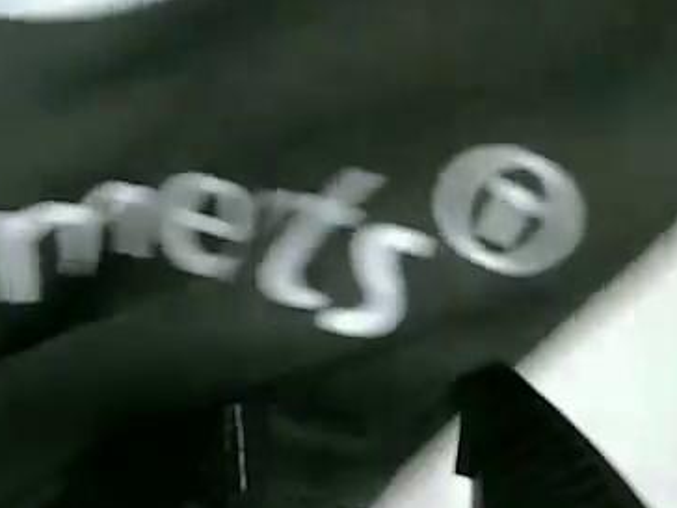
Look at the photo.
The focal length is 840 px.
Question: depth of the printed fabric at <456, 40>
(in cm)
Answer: 10.7 cm.

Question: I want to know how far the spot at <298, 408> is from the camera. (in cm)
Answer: 12.4 cm.

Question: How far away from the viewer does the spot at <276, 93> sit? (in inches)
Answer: 4.2 in.

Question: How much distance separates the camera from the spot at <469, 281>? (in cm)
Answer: 11.7 cm.

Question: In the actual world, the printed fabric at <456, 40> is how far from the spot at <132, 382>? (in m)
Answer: 0.062 m.

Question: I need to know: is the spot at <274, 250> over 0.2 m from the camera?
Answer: No.

